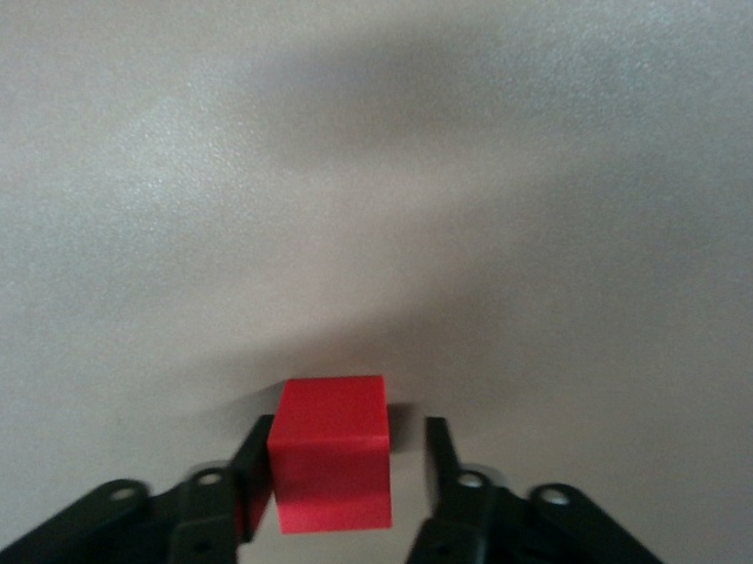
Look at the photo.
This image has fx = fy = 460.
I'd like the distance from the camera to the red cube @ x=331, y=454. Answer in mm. 127 mm
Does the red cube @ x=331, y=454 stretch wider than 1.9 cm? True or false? True
